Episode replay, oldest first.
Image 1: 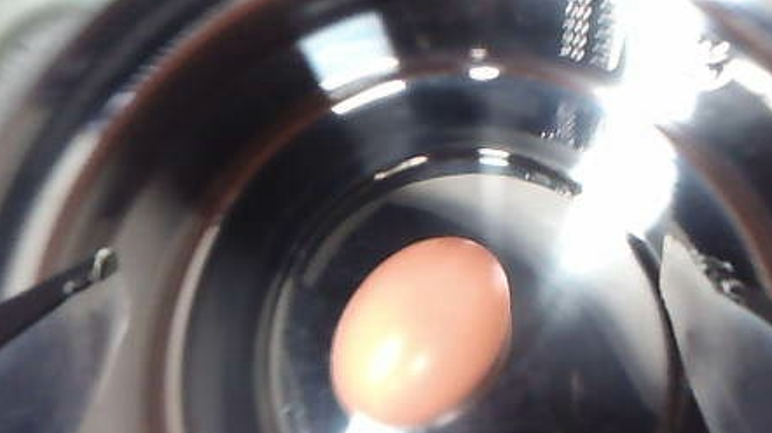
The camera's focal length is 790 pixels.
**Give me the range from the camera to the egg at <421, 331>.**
About 207 mm.

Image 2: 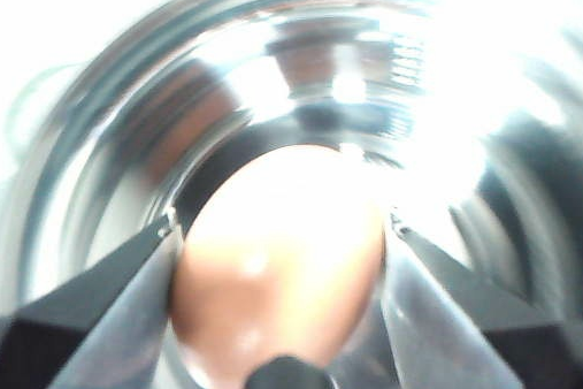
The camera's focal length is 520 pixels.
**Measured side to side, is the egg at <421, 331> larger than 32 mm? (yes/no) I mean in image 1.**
Yes.

